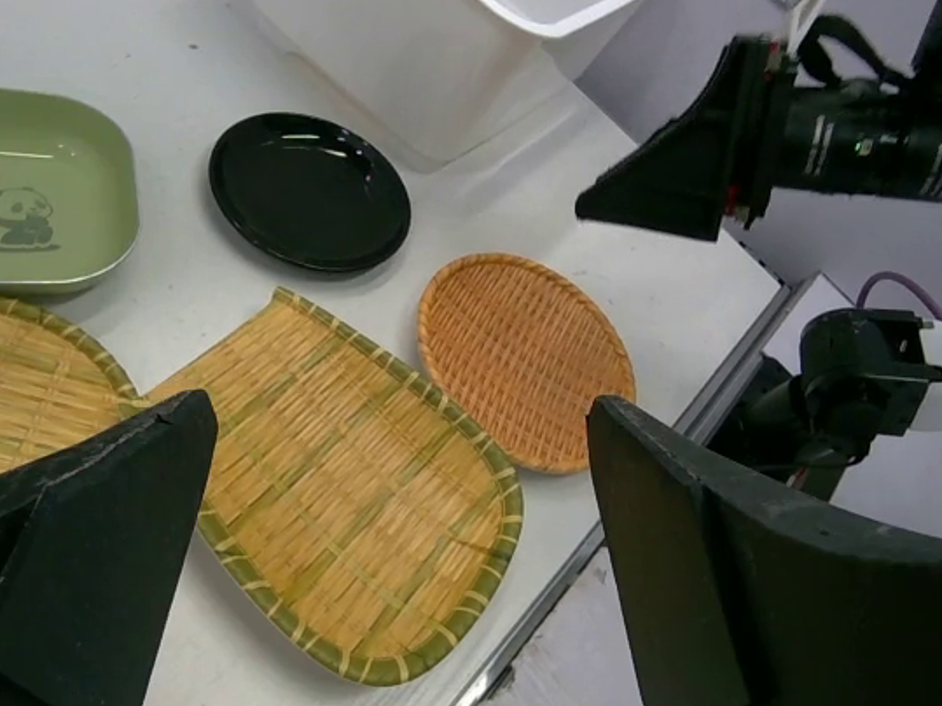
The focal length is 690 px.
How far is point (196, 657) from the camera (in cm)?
32.7
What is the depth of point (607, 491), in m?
0.135
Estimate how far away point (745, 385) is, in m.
0.593
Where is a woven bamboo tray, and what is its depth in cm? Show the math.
Position in the image: (362, 512)
Opposite edges: (206, 355), (473, 622)
Apparent span = √((473 - 206)² + (622 - 355)²) = 378 px
True span ≈ 20.5 cm
Distance = focal length × true span / apparent span = 690 × 20.5 / 378 = 37.4 cm
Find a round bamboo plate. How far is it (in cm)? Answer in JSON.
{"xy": [518, 346], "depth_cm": 50.4}
